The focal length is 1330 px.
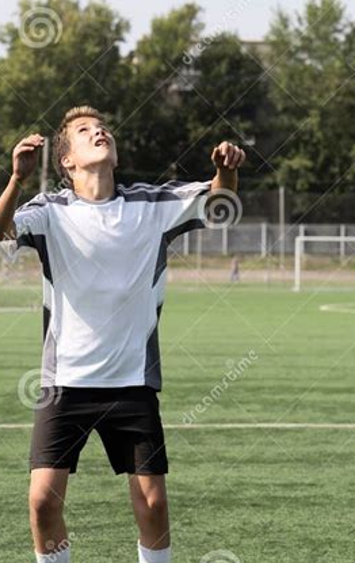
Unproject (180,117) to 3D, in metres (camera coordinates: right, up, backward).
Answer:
(0.17, 8.65, -70.40)

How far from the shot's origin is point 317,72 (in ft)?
236

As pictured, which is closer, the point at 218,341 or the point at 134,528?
the point at 134,528

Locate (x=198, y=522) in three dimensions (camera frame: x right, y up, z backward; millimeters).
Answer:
(116, -1334, -7331)

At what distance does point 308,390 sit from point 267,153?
58.3m

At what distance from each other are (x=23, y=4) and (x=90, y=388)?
2618 inches

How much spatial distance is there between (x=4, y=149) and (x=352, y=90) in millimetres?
18158

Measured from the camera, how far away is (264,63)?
75477 millimetres

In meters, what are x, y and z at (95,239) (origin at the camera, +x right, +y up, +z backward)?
(-0.30, 0.15, -4.85)

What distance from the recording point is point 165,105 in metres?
70.3

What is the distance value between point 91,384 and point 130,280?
407mm

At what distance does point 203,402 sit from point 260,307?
20.9 m

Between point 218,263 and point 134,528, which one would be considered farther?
point 218,263

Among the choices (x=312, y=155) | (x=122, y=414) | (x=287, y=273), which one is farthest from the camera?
(x=312, y=155)

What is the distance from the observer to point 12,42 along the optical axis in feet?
238

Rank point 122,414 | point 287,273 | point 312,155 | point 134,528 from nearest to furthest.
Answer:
point 122,414
point 134,528
point 287,273
point 312,155

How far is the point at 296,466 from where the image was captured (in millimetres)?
9242

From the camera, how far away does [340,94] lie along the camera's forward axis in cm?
6935

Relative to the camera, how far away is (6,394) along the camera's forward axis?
13843 mm

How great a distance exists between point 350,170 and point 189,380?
53392 millimetres

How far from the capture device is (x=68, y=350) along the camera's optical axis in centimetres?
486

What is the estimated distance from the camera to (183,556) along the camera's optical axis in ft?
21.4
